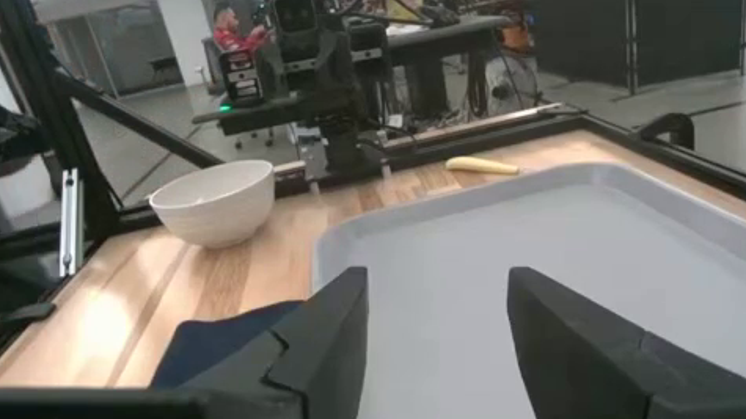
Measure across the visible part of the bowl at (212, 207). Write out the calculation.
Actual size ~ 13.0 cm
Opposite edges: (162, 221), (273, 193)
Apparent size = sqrt((273 - 162)**2 + (221 - 193)**2) = 114 px
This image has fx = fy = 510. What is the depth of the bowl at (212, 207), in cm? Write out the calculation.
Depth = focal length * actual size / apparent size = 510 * 13.0 / 114 = 58.2 cm
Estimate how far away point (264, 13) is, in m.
0.56
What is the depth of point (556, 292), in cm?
9.0
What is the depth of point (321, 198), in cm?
71.1
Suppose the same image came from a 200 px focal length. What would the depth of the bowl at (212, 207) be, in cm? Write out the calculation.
Depth = focal length * actual size / apparent size = 200 * 13.0 / 114 = 22.8 cm
